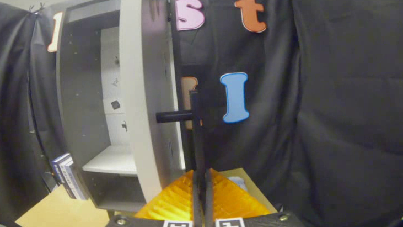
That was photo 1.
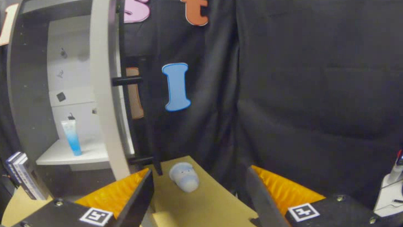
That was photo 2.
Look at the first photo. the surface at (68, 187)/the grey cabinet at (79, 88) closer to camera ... grey cabinet at (79, 88)
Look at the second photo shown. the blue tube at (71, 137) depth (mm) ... 455
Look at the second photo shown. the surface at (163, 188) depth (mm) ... 772
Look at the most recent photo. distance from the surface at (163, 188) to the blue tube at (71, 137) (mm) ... 499
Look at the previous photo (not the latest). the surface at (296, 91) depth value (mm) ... 1072
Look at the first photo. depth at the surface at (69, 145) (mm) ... 453
